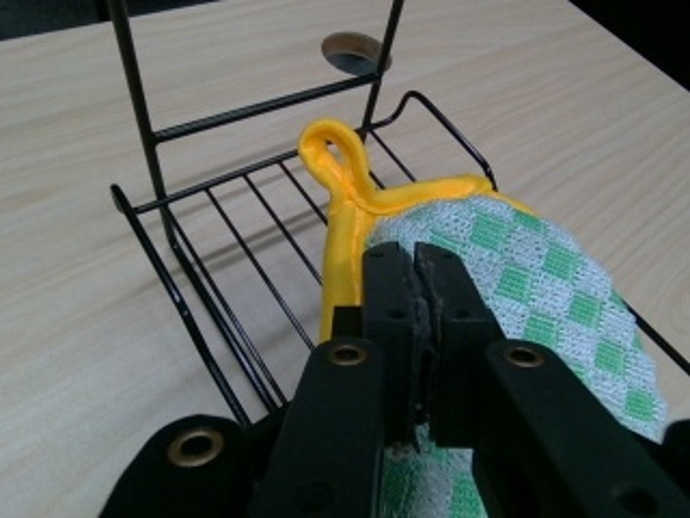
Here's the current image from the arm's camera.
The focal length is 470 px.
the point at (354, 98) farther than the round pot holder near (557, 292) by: 16 centimeters.
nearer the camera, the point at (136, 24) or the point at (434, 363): The point at (434, 363).
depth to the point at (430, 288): 9 centimeters.
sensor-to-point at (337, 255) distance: 14 centimeters.
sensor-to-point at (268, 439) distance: 7 centimeters.
